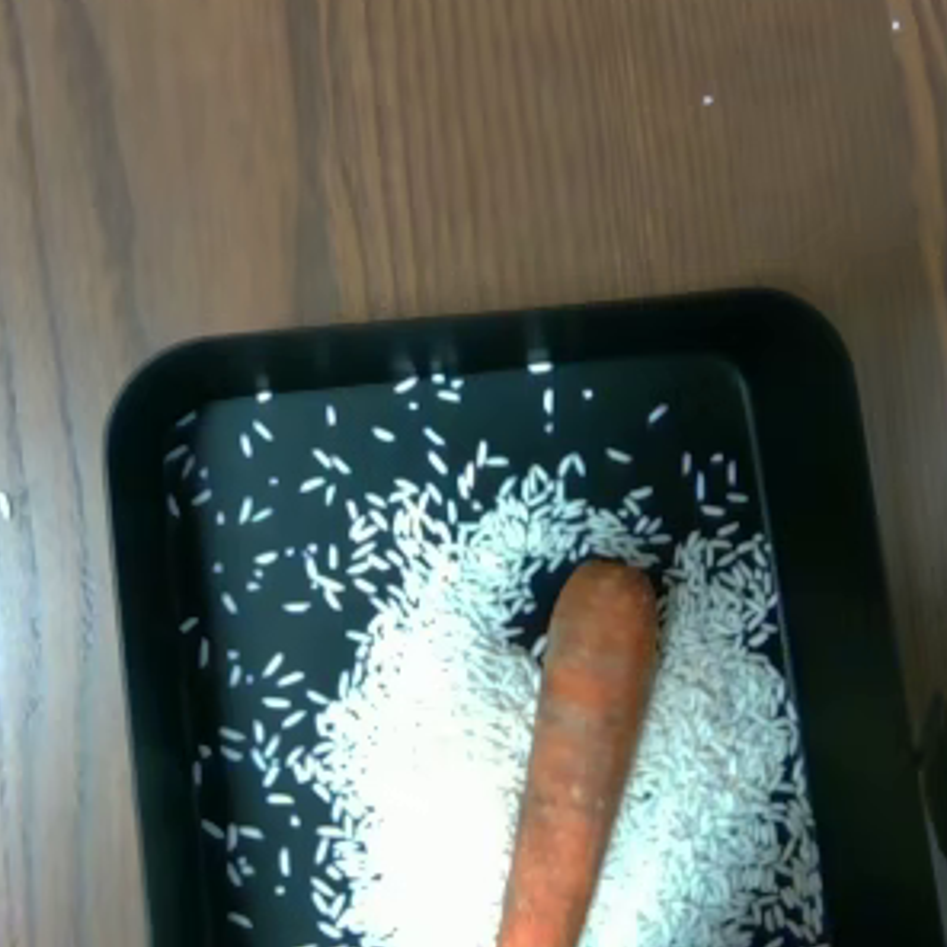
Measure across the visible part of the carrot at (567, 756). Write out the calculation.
Physical size ≈ 2.6 cm
Opposite edges: (531, 751), (629, 767)
Apparent size = √((629 - 531)² + (767 - 751)²) = 99 px
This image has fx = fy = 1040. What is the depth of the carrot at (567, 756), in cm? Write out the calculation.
Depth = focal length · physical size / apparent size = 1040 · 2.6 / 99 = 27.3 cm
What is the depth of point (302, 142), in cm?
29.4
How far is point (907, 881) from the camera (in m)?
0.266
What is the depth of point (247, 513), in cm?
27.6
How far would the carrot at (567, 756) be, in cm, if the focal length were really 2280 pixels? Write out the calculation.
Depth = focal length · physical size / apparent size = 2280 · 2.6 / 99 = 59.9 cm
